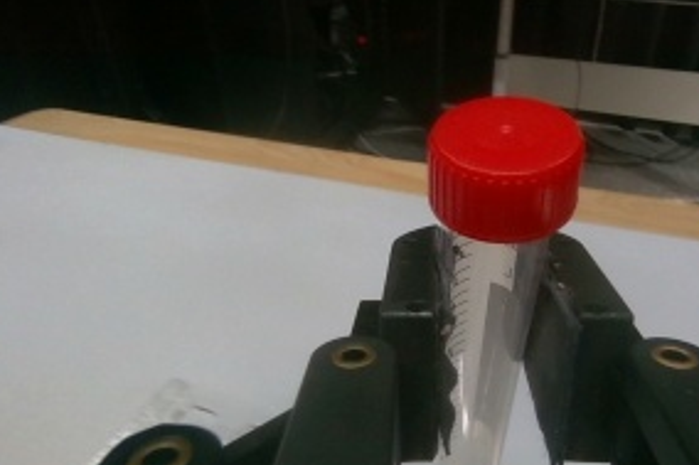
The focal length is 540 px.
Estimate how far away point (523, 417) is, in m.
0.27
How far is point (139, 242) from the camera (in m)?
0.39
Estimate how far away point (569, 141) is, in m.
0.06
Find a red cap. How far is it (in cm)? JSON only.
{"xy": [505, 158], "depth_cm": 5.7}
